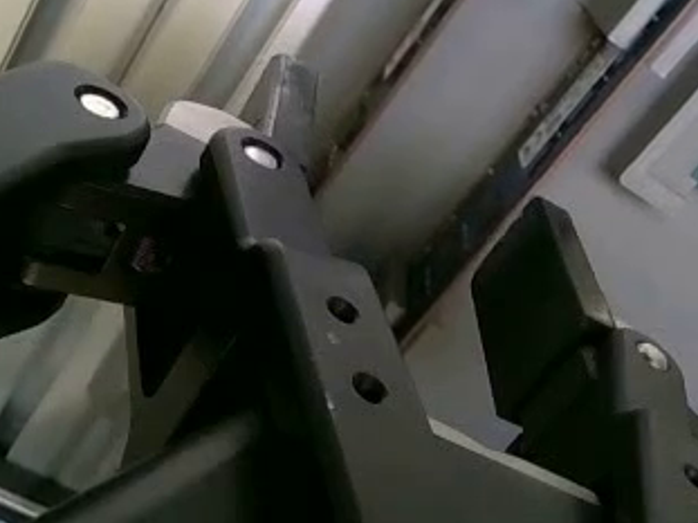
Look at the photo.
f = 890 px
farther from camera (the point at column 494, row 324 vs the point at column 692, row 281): The point at column 692, row 281
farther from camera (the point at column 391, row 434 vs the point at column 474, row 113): The point at column 474, row 113
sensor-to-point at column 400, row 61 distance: 17.8 centimeters
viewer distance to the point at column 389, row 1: 18.9 centimeters
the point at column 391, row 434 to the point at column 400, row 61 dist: 11.7 centimeters
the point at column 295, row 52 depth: 19.9 centimeters
